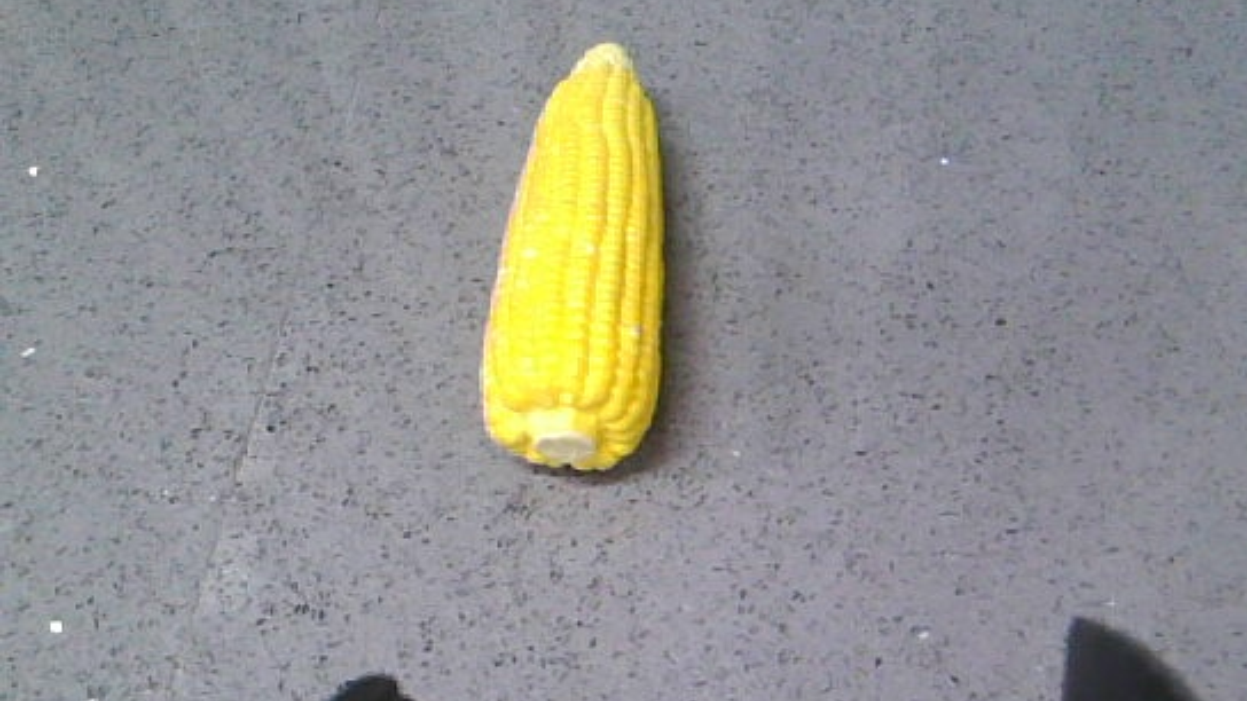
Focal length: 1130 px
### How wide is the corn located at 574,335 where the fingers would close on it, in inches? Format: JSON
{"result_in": 1.9}

